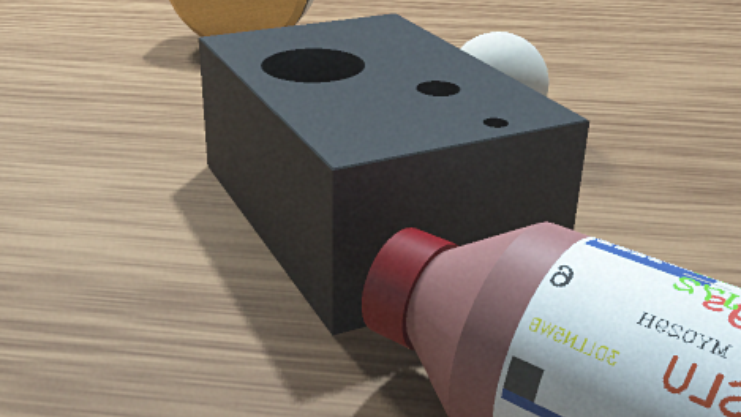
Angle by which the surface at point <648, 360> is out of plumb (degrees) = 49
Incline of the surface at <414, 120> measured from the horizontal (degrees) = 0
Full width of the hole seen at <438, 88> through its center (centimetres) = 1.5
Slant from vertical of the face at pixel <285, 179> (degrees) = 0
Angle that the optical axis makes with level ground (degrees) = 28
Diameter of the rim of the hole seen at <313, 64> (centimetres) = 3.7
